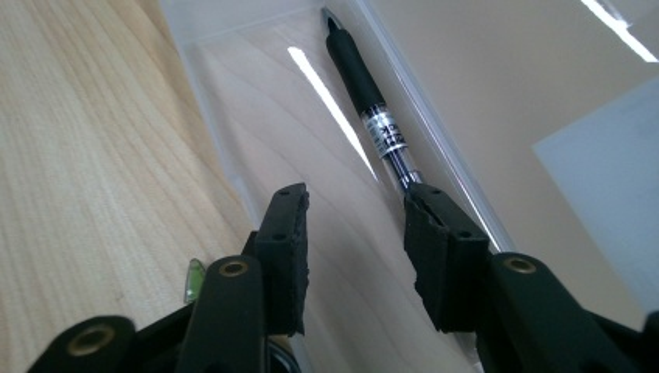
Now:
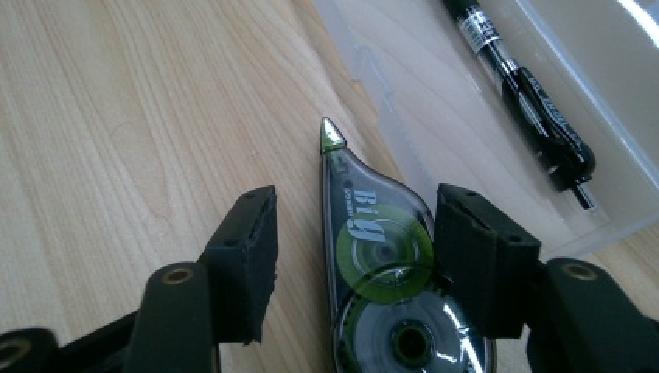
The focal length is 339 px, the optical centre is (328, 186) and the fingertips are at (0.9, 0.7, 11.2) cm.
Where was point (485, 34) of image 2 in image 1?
[387, 141]
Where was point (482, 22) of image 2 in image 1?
[384, 126]
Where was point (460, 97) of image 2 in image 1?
[361, 209]
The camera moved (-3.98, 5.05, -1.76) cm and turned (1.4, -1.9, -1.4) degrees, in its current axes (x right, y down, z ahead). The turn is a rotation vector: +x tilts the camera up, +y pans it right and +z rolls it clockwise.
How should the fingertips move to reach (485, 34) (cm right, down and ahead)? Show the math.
Same point in image 1: (387, 141)
Lens distortion: small
Corrected for the turn = (387, 141) rotated by (-1.4, 1.9, 1.4) degrees = (399, 151)
Shift in y = 151 - 34 = 117 px
Pixels from centre = 151 - 186 = -35 px
Depth = (focal length × move down - pixels from centre × move ahead) / shift = (339 × 5.05 - (-35) × (-1.76)) / 117 = (1711.95 - 61.6) / 117 = 1650.35 / 117 = 14.1 cm
Right of the camera = (x - centre x) × depth / focal length = (485 - 328) × 14.1 / 339 = 6.5 cm
Down from the camera = (y - centre y) × depth / focal length = (34 - 186) × 14.1 / 339 = -6.3 cm
Offset = (right, down, depth) - fingertips = (6.5, -6.3, 14.1) - (0.9, 0.7, 11.2) = (5.6, -7.0, 2.9) cm
Between the fingers? no
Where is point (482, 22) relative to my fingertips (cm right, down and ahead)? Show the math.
Same point in image 1: (384, 126)
Lens distortion: small
Corrected for the turn = (384, 126) rotated by (-1.4, 1.9, 1.4) degrees = (397, 136)
Shift in y = 136 - 22 = 114 px
Pixels from centre = 136 - 186 = -50 px
Depth = (focal length × move down - pixels from centre × move ahead) / shift = (339 × 5.05 - (-50) × (-1.76)) / 114 = (1711.95 - 88) / 114 = 1623.95 / 114 = 14.2 cm
Right of the camera = (x - centre x) × depth / focal length = (482 - 328) × 14.2 / 339 = 6.5 cm
Down from the camera = (y - centre y) × depth / focal length = (22 - 186) × 14.2 / 339 = -6.9 cm
Offset = (right, down, depth) - fingertips = (6.5, -6.9, 14.2) - (0.9, 0.7, 11.2) = (5.6, -7.6, 3.0) cm
Between the fingers? no
